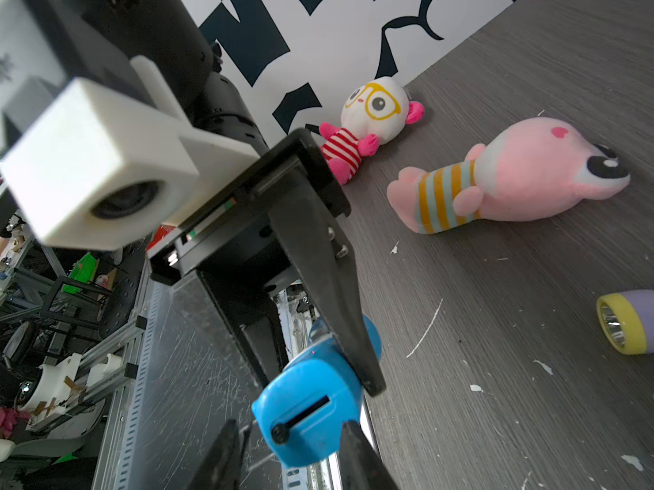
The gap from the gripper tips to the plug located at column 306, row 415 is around 0.4 inches.
